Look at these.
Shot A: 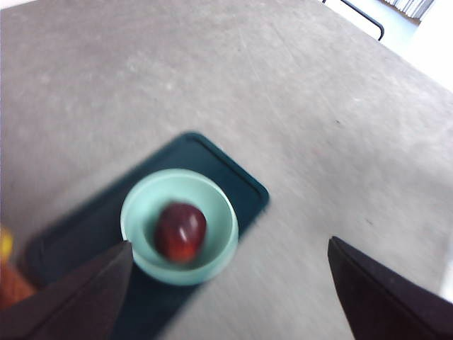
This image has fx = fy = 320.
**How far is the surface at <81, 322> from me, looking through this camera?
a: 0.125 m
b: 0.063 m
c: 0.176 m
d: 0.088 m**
d

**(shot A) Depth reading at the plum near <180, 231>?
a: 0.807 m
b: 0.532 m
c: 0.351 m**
c

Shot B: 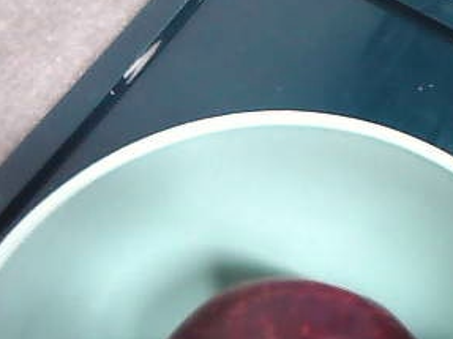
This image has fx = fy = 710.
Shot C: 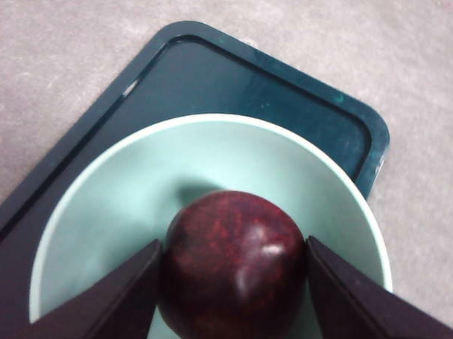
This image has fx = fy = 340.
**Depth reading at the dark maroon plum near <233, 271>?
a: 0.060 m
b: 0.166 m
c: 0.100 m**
c

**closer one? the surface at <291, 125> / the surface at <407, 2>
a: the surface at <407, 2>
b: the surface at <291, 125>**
b

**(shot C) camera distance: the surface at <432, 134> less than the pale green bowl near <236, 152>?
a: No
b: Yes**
a

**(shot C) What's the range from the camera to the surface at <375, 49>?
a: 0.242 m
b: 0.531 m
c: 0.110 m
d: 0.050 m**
a

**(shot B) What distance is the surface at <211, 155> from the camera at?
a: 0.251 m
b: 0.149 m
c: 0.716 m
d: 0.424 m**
b

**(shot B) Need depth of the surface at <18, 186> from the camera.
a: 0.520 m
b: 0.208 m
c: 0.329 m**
b

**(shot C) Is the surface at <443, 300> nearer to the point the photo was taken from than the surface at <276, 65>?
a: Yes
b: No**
a

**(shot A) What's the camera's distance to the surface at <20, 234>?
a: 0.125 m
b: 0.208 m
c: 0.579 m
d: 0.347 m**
d

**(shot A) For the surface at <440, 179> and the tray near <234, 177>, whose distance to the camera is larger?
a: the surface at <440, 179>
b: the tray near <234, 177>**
a

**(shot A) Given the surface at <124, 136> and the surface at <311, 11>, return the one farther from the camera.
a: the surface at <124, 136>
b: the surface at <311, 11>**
b

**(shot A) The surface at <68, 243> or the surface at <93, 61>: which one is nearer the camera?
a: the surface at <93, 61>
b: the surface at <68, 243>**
b

